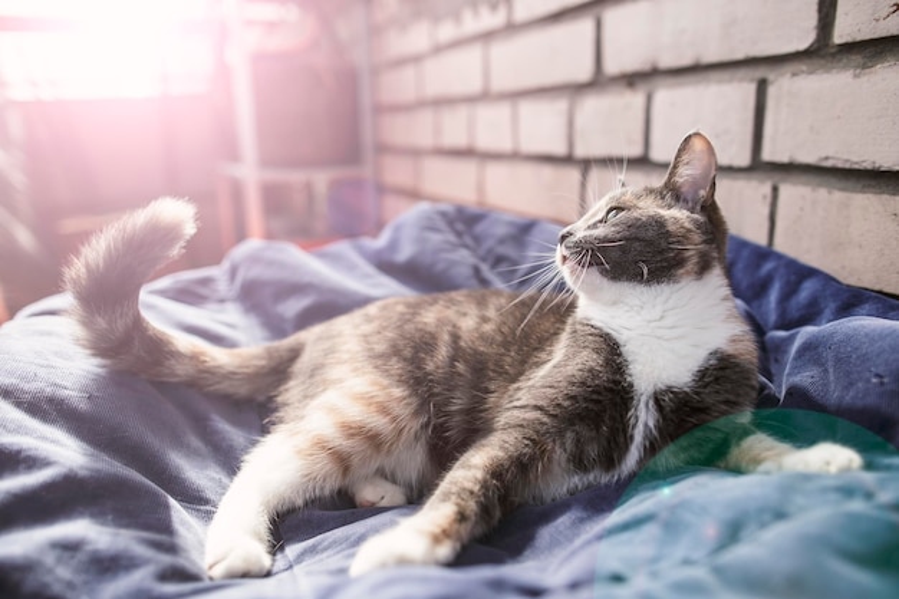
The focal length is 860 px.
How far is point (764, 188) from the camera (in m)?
0.769
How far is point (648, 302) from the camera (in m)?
0.651
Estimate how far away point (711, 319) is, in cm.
64.7
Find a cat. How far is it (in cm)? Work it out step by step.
Position in the image: (467, 374)
Endpoints: (94, 351), (754, 351)
Span in the image = 754 − 94 = 660 px
Physical span ≈ 51.0 cm
Depth = focal length × physical span ÷ span in the image = 860 × 51.0 ÷ 660 = 66.5 cm
